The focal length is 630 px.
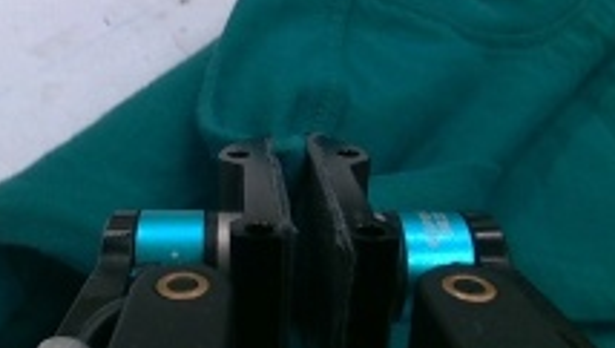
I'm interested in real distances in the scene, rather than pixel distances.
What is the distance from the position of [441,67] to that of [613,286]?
75 millimetres

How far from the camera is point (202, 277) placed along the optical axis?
7.5 cm

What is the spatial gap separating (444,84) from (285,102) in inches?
1.96

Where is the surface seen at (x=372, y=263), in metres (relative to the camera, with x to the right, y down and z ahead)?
(0.008, 0.012, 0.083)

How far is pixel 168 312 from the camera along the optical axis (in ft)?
0.221

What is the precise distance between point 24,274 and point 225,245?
5.2cm

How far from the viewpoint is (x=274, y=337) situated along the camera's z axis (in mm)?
85

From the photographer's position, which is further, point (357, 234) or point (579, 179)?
point (579, 179)

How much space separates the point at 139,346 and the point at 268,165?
0.150 ft

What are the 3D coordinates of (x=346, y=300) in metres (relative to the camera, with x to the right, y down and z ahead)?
(0.005, 0.017, 0.084)

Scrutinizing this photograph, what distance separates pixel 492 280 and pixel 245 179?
40 mm

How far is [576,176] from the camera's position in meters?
0.201

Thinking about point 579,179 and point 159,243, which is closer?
point 159,243

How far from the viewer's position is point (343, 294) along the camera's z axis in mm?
84

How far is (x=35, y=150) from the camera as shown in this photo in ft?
0.532

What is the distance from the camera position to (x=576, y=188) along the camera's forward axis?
0.649 feet

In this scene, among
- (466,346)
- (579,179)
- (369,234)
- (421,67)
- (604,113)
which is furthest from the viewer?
(604,113)

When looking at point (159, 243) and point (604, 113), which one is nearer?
point (159, 243)

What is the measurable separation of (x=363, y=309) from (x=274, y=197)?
0.068 feet

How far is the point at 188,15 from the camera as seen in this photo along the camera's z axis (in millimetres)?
210

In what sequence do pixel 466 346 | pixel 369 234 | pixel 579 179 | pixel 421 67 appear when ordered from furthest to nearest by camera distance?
pixel 579 179, pixel 421 67, pixel 369 234, pixel 466 346

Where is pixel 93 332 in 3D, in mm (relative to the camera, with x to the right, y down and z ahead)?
(-25, 19, 70)

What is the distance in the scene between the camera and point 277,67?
162mm
